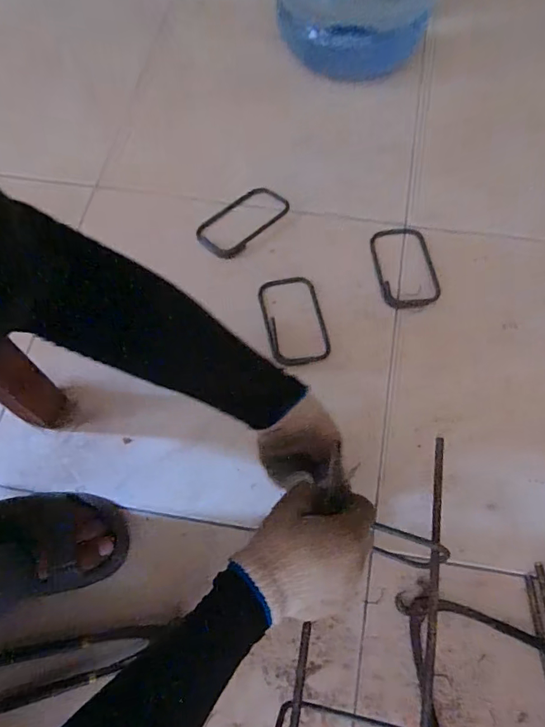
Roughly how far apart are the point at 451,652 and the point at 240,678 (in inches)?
9.25

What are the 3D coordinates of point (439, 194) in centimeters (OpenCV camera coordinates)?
(26.8, -25.4, 77.7)

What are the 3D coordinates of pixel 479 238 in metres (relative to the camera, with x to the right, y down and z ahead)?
(0.314, -0.177, 0.722)

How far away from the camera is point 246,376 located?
44.4 cm

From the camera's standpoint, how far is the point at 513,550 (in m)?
0.491

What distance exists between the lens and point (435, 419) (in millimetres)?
579

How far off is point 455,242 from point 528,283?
0.122 meters

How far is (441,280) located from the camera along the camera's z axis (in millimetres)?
690

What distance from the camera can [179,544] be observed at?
0.511m

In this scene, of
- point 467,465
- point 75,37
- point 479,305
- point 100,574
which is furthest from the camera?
point 75,37

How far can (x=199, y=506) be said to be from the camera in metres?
0.535

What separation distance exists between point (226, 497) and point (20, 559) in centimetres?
23.2

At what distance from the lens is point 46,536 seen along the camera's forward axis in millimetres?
476

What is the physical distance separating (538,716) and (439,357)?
0.438 metres

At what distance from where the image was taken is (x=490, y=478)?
535 millimetres

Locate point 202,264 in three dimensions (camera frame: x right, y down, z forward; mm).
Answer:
(-105, -137, 724)

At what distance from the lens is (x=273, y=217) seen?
0.749 meters

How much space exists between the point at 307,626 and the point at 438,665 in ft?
0.612

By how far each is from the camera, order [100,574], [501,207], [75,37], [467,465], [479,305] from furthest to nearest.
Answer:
[75,37] → [501,207] → [479,305] → [467,465] → [100,574]

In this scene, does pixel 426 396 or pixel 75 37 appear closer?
pixel 426 396

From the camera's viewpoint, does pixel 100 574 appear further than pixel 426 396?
No

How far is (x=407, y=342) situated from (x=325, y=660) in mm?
424
